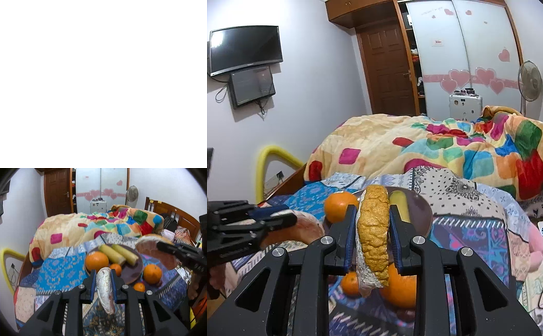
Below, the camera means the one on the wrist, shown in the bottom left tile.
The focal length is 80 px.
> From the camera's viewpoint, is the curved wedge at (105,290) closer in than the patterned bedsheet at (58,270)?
Yes.
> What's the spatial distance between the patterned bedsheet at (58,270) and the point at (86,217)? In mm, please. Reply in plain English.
Straight-line distance, the patterned bedsheet at (58,270) to the point at (86,217): 723 mm.
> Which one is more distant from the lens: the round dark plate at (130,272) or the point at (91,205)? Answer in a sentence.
Between the round dark plate at (130,272) and the point at (91,205), the object deeper in the scene is the point at (91,205).
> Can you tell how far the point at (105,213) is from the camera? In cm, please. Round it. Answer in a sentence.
Seen from the camera, the point at (105,213) lies at a depth of 106 cm.
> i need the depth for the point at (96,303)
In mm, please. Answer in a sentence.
In camera coordinates, the point at (96,303) has a depth of 166 mm.
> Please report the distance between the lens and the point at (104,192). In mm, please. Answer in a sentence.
The point at (104,192) is at a depth of 1625 mm.
